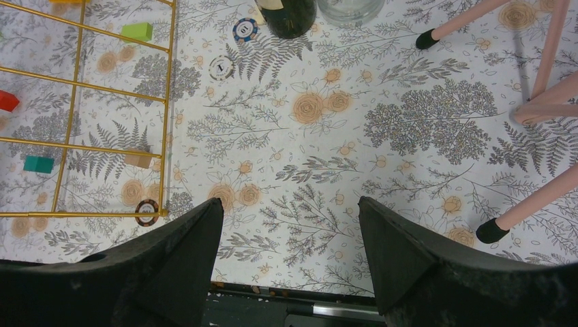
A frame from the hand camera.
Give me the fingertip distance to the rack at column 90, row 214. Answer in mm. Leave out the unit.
409
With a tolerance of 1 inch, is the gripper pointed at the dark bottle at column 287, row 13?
nope
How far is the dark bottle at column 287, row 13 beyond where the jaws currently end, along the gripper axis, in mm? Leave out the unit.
307
